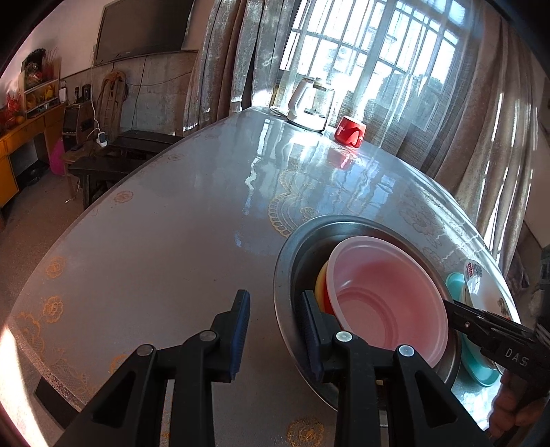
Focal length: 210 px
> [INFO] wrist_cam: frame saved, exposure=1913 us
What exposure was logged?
1913 us
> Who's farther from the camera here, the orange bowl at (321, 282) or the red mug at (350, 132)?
The red mug.
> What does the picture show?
A black gripper reaches towards a metal basin holding a pink bowl on a long table, with a kettle and a red mug at the far end by a window.
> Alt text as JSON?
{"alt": "A black gripper over a long table with nested bowls in a metal basin, near a curtained window"}
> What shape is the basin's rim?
The basin's rim is round.
